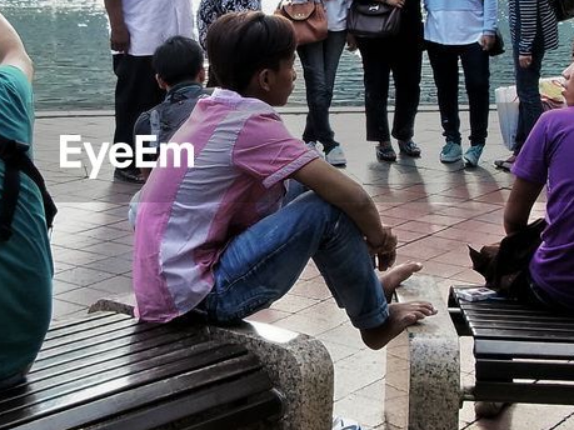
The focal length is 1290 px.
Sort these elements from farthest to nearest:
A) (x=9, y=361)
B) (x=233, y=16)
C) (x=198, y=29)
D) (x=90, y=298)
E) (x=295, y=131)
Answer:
1. (x=295, y=131)
2. (x=198, y=29)
3. (x=90, y=298)
4. (x=233, y=16)
5. (x=9, y=361)

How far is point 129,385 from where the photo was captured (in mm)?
3315

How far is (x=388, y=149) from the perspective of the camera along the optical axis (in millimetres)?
8828

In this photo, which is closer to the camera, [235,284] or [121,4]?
[235,284]

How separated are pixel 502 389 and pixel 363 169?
16.6ft

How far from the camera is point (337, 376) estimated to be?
4.82 m

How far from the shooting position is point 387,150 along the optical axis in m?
8.83

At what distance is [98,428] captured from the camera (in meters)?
3.12

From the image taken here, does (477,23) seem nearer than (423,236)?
No

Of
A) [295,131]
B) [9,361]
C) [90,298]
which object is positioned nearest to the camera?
[9,361]

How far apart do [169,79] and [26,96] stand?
249 centimetres

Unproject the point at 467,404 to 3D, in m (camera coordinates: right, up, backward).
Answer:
(0.65, -0.69, -4.73)

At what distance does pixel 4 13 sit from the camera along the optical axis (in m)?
23.1

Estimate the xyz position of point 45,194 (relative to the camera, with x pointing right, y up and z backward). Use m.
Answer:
(-0.65, 0.06, -3.48)

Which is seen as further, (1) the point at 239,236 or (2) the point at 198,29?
(2) the point at 198,29

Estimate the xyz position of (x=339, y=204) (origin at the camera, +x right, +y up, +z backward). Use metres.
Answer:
(0.15, 0.03, -3.70)

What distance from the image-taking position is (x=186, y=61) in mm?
5787

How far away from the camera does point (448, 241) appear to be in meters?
6.71

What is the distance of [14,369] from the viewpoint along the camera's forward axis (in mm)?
3283

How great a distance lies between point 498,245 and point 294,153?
33.1 inches

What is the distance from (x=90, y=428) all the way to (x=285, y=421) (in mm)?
679

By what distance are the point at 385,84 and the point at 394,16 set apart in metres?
0.59

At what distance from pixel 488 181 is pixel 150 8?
2421 millimetres
